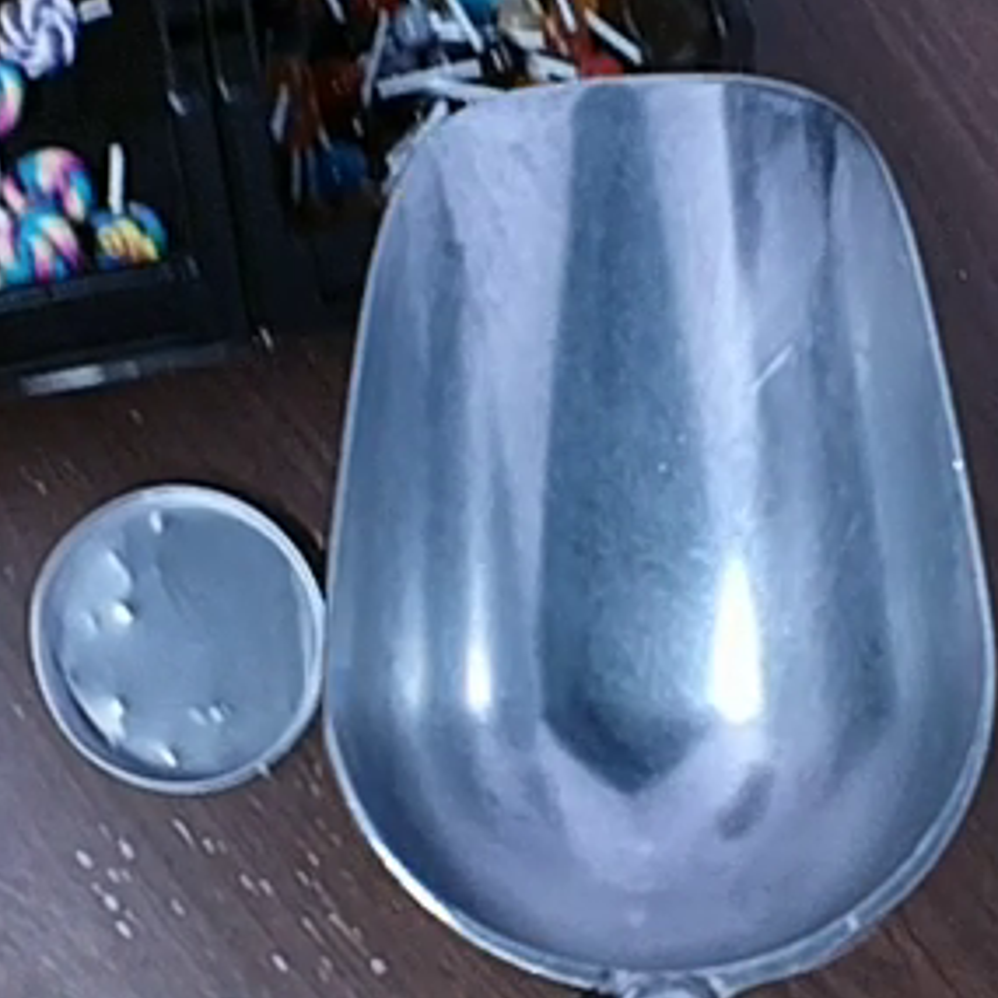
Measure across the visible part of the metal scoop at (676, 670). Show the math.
Actual size ~ 5.8 cm
Edges: (327, 670), (992, 670)
Size in the image = 992 - 327 = 665 px
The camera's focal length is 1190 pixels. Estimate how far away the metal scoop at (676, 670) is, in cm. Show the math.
Depth = focal length * actual size / size in the image = 1190 * 5.8 / 665 = 10.4 cm
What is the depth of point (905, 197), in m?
0.430
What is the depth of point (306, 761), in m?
0.329
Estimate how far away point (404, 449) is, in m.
0.113
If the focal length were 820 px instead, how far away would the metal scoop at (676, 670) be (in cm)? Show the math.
Depth = focal length * actual size / size in the image = 820 * 5.8 / 665 = 7.2 cm
